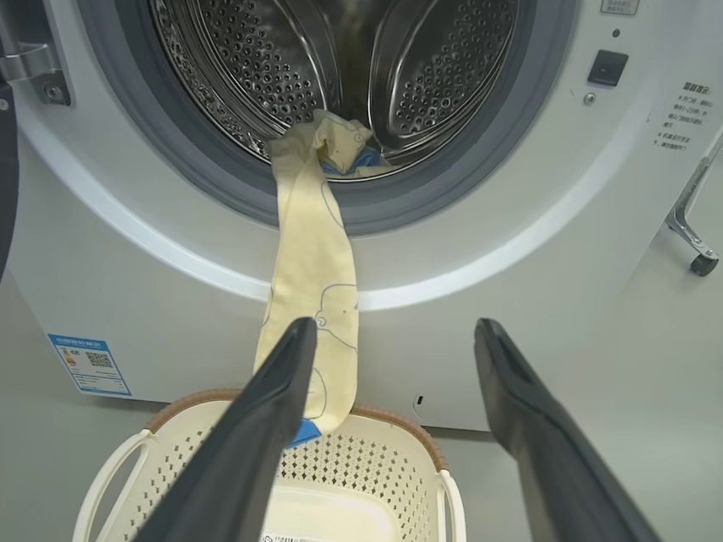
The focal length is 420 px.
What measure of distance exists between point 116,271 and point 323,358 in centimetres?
21.0

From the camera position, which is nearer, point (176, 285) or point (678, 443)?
point (176, 285)

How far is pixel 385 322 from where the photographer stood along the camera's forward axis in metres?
0.428

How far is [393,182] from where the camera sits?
0.375 metres

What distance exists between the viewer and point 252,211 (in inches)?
14.73

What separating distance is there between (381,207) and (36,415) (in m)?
0.527

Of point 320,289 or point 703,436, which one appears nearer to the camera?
point 320,289

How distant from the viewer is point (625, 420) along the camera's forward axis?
2.007 feet

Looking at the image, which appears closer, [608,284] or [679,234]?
[608,284]

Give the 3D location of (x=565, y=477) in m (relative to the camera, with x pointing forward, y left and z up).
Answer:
(0.065, -0.033, -0.034)

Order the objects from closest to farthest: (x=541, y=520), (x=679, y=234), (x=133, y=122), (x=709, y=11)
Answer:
(x=541, y=520) < (x=709, y=11) < (x=133, y=122) < (x=679, y=234)

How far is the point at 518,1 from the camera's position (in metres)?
0.279

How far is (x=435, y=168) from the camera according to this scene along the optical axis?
0.355 m

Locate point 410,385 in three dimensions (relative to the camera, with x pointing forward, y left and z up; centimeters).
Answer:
(49.9, -6.1, -13.9)

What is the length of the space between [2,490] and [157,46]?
51.5cm

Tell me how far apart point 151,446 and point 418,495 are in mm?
263

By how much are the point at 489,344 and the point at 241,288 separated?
35.1 centimetres

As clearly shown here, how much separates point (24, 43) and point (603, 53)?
15.86 inches

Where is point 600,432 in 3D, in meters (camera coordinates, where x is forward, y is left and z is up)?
(0.588, -0.357, -0.242)

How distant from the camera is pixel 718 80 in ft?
0.854

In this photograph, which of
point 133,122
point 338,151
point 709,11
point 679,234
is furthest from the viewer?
point 679,234

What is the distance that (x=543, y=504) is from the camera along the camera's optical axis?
0.066 metres

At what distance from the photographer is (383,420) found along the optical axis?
42.9cm
